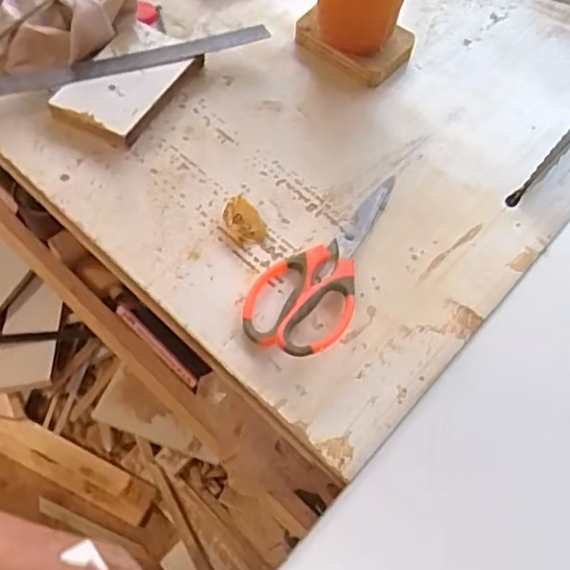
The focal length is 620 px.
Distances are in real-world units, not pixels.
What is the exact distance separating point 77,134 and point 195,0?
0.22m

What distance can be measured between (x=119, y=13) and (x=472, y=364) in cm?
46.8

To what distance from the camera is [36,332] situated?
3.962ft

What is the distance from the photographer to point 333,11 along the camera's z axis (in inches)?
23.45

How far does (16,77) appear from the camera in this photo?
575 mm

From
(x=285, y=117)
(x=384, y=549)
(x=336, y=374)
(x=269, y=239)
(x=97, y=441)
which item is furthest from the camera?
(x=97, y=441)

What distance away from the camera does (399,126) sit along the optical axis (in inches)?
23.40

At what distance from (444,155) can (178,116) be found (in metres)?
0.25

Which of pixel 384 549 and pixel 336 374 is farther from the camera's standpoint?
pixel 336 374

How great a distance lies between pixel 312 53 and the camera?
2.066ft

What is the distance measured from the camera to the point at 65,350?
3.965ft

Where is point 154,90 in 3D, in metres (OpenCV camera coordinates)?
(-0.117, -0.176, 0.567)

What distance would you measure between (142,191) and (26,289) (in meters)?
0.81

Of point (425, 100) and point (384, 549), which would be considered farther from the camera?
point (425, 100)

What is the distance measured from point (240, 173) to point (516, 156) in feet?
0.87

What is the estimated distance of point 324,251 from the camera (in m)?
0.51

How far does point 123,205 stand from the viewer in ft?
1.75

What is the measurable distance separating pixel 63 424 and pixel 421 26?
3.065 ft

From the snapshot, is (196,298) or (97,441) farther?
(97,441)

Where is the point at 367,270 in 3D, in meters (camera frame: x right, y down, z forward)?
(0.069, -0.012, 0.508)

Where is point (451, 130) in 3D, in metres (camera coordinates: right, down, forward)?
(0.163, -0.151, 0.593)

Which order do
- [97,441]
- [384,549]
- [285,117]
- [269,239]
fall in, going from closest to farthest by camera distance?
[384,549], [269,239], [285,117], [97,441]

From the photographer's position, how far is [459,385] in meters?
0.46
